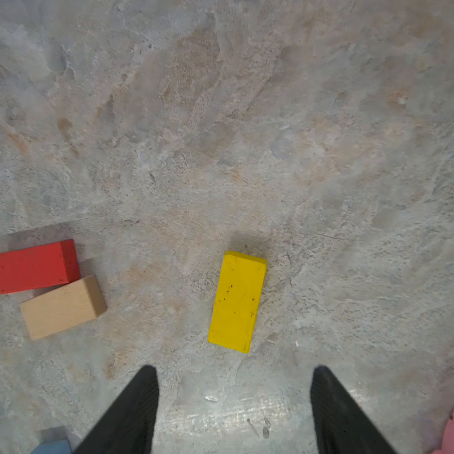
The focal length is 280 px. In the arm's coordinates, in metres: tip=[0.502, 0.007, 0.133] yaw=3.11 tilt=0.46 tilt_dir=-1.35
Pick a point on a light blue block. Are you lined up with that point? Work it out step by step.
Light blue block: pixel (53, 449)
Spot straight below the gripper: (257, 297)
Error right in the image ~ -0.164 m
Error up in the image ~ -0.125 m
Image right, in the arm's axes = (cos(yaw), sin(yaw)) = (cos(3.11), sin(3.11)) = (-1.000, 0.032)
Image up, in the arm's axes = (-sin(yaw), cos(yaw)) = (-0.032, -1.000)
Move = error right * image right + error up * image up = -0.164 * (-1.000, 0.032) + (-0.125) * (-0.032, -1.000) = (0.168, 0.120) m
Target = tip + move = (0.502, 0.007) + (0.168, 0.120) = (0.670, 0.127) m
Distance to move = sqrt(0.168**2 + 0.120**2) = 0.206 m
Lined up (within 0.02 m)? 0.206 >= 0.02, so no
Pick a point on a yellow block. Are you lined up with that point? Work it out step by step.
Yellow block: pixel (242, 277)
Spot straight below the gripper: (257, 297)
Error right in the image ~ -0.010 m
Error up in the image ~ 0.013 m
Image right, in the arm's axes = (cos(yaw), sin(yaw)) = (cos(3.11), sin(3.11)) = (-1.000, 0.032)
Image up, in the arm's axes = (-sin(yaw), cos(yaw)) = (-0.032, -1.000)
Move = error right * image right + error up * image up = -0.010 * (-1.000, 0.032) + 0.013 * (-0.032, -1.000) = (0.010, -0.013) m
Target = tip + move = (0.502, 0.007) + (0.010, -0.013) = (0.512, -0.006) m
Distance to move = sqrt(0.010**2 + (-0.013)**2) = 0.016 m
Lined up (within 0.02 m)? 0.016 < 0.02, so yes
